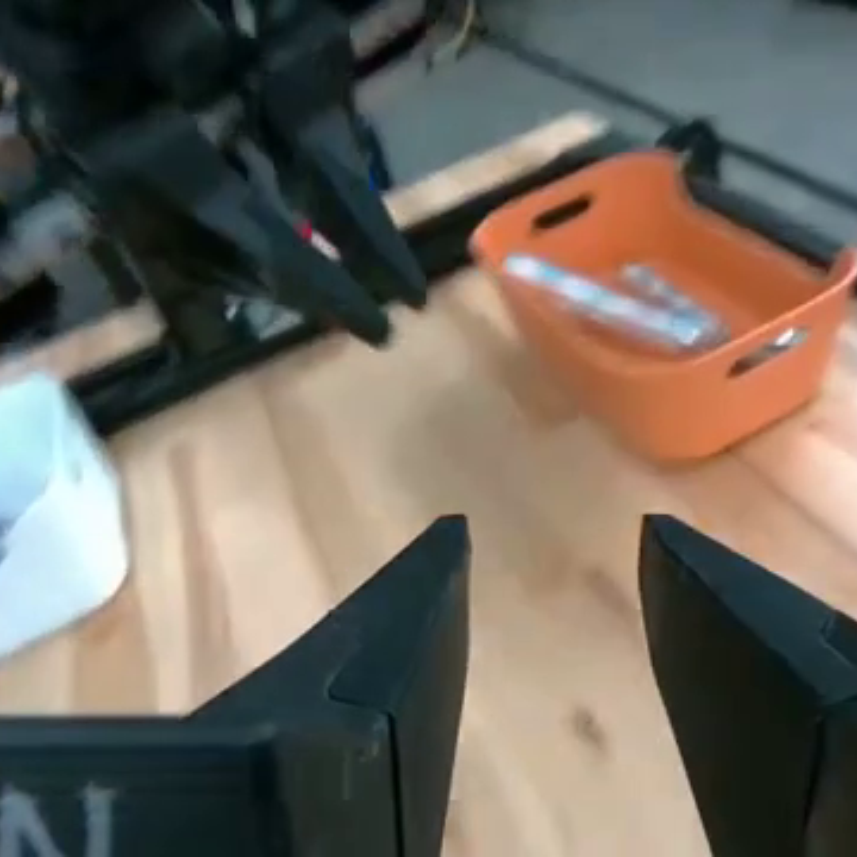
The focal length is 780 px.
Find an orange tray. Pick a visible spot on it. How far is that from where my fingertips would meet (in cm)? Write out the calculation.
Where the fingertips would meet: at (571, 553), depth ~ 10.9 cm
Orange tray: at (786, 322), depth ~ 35.0 cm
Forward = object depth - fingertip depth = 35.0 - 10.9 = 24.1 cm
Right of the fingertips ~ 12.1 cm
Down from the fingertips ~ -6.3 cm
Distance = sqrt(forward**2 + right**2 + down**2) = sqrt(24.1**2 + 12.1**2 + (-6.3)**2) = 27.7 cm
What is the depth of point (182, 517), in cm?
46.9
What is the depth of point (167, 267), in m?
0.222
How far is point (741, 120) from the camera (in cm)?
256.7
